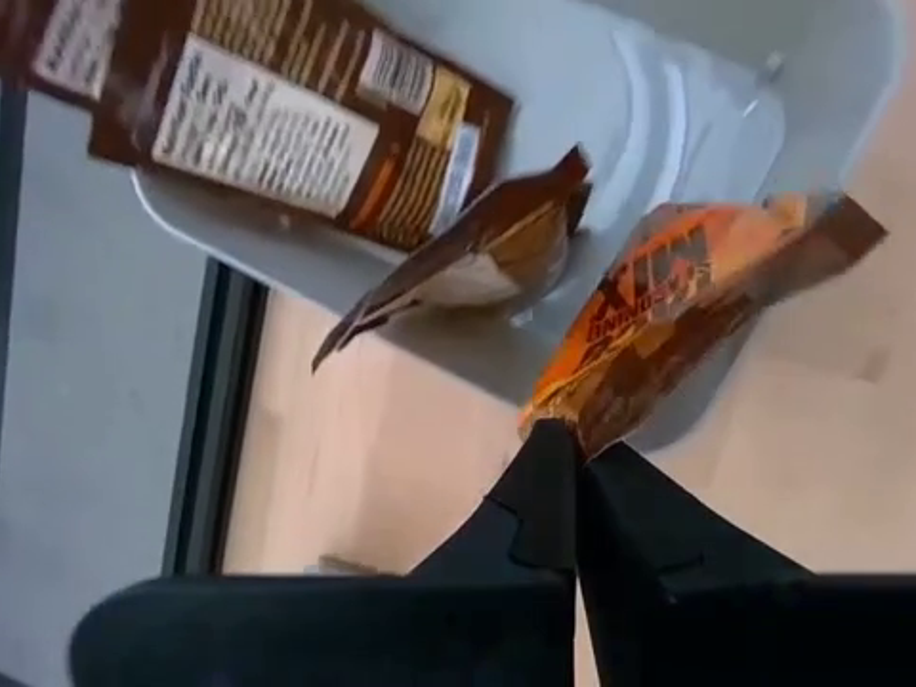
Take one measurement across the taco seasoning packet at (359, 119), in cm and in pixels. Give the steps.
Physical span ≈ 12.4 cm
Opposite edges: (117, 45), (496, 162)
Apparent span = √((496 − 117)² + (162 − 45)²) = 397 px
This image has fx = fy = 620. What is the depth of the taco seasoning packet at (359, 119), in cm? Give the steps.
Depth = focal length × physical span / apparent span = 620 × 12.4 / 397 = 19.4 cm
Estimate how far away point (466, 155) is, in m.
0.228
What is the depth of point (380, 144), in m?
0.212
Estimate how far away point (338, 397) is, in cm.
27.5
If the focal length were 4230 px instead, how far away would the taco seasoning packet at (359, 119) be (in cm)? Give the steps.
Depth = focal length × physical span / apparent span = 4230 × 12.4 / 397 = 132.1 cm
